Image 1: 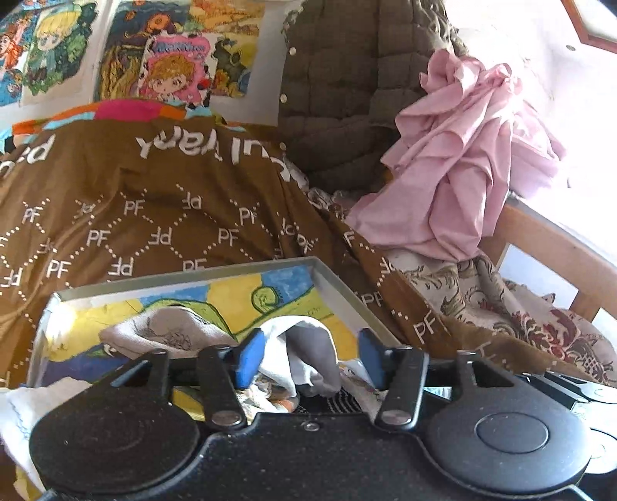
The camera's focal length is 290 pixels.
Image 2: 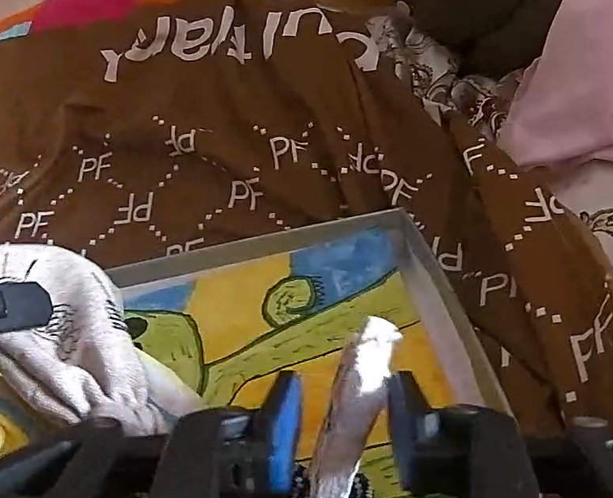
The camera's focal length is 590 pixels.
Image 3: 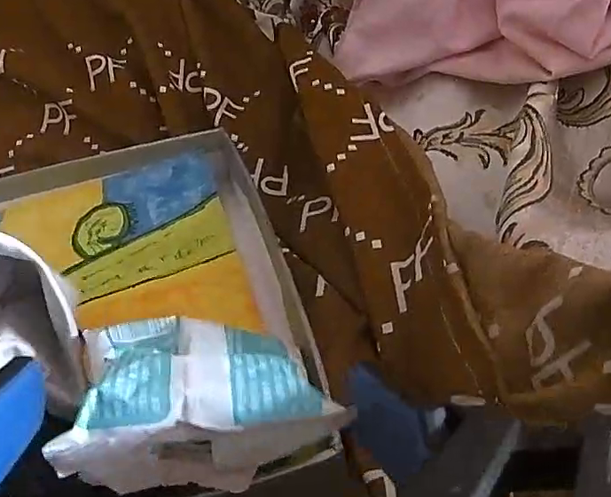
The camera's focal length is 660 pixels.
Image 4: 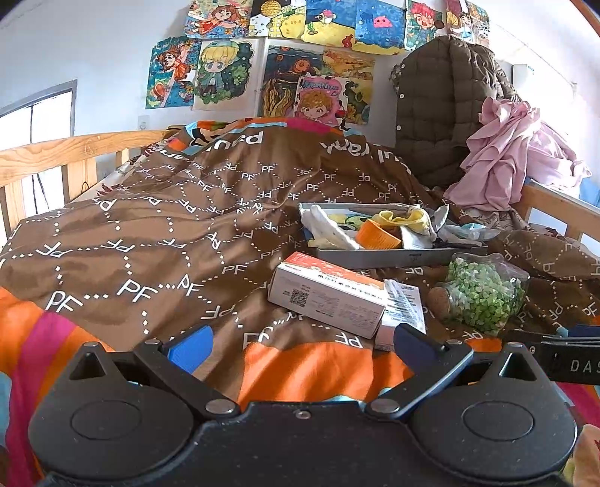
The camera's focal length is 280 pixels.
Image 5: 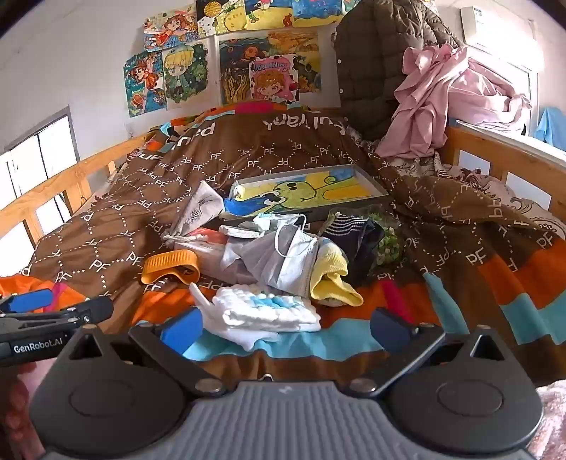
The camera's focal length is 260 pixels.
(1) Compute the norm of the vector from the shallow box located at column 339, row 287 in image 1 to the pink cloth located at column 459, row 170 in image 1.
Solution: 9.6 in
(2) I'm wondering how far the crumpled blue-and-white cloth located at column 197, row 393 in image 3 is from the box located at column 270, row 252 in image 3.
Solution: 5.5 in
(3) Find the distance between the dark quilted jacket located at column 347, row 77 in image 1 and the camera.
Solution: 21.6 in
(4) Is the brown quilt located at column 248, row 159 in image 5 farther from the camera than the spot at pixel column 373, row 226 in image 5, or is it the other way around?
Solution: the brown quilt located at column 248, row 159 in image 5
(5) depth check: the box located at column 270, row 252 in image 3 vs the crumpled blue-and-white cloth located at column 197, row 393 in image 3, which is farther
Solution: the box
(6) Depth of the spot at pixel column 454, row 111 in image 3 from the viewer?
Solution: 13.1 in
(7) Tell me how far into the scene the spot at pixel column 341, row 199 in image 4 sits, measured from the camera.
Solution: 27.8 in
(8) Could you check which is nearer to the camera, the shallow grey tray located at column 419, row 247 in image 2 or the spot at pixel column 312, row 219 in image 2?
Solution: the shallow grey tray located at column 419, row 247 in image 2
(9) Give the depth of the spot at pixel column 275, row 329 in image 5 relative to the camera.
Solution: 10.6 in
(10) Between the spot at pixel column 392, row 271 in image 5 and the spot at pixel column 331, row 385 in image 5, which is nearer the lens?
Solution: the spot at pixel column 331, row 385 in image 5
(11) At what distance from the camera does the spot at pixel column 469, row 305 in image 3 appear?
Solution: 8.8 in
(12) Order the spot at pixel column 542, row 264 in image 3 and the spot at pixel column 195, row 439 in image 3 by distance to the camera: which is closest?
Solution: the spot at pixel column 195, row 439 in image 3
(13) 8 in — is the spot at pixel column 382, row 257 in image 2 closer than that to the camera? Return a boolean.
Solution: false
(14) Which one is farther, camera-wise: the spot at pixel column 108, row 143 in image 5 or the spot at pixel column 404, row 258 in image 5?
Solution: the spot at pixel column 108, row 143 in image 5
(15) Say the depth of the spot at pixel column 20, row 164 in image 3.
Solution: 16.0 in
